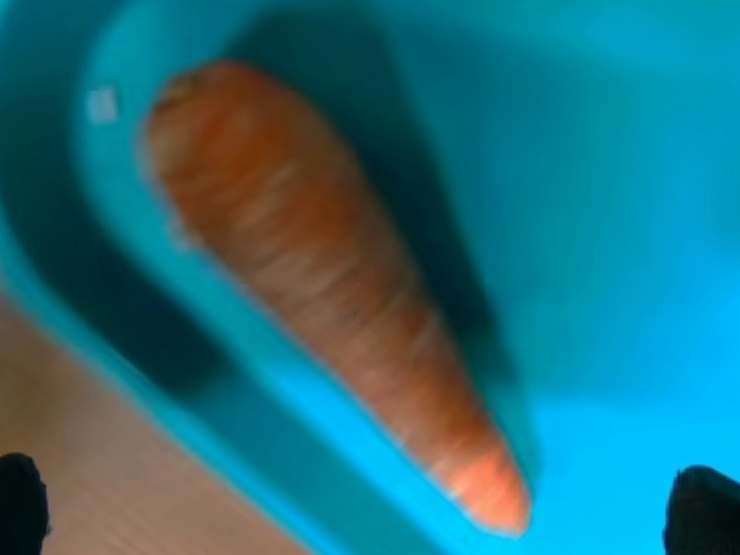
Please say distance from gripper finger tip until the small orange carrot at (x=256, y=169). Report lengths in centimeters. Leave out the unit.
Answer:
4.8
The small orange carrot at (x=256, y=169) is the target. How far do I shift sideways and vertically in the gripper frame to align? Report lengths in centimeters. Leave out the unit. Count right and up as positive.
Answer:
(-1.3, 4.4)
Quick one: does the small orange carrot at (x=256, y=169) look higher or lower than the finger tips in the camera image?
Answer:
higher
